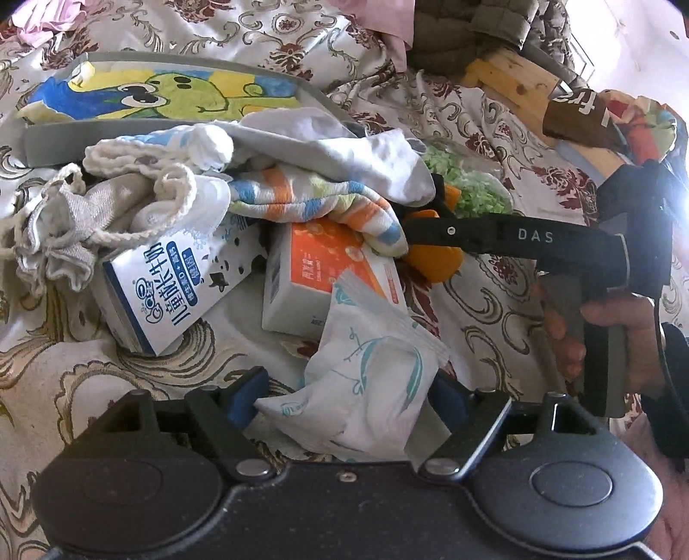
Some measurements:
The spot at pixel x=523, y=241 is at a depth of 16.7 centimeters.
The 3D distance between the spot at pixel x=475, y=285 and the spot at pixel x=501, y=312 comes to 3.6 centimeters.
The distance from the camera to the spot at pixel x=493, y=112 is 49.6 centimeters.
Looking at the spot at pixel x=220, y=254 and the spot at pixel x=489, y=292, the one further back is the spot at pixel x=489, y=292.
